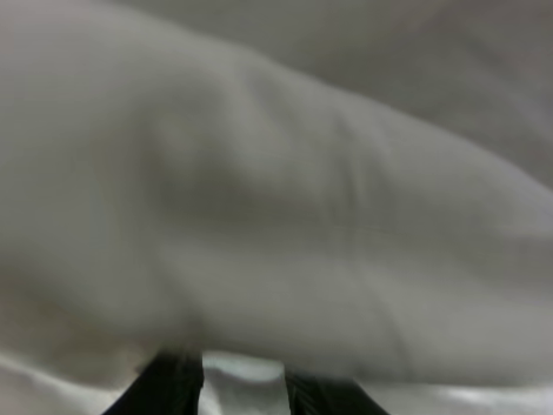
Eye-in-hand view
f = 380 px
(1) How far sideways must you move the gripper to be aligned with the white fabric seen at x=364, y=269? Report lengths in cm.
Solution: Right 2.8 cm.
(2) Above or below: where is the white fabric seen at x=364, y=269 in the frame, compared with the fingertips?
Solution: Above.
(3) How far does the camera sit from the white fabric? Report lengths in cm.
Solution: 8.5 cm.
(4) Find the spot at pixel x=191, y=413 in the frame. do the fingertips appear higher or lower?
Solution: Higher.
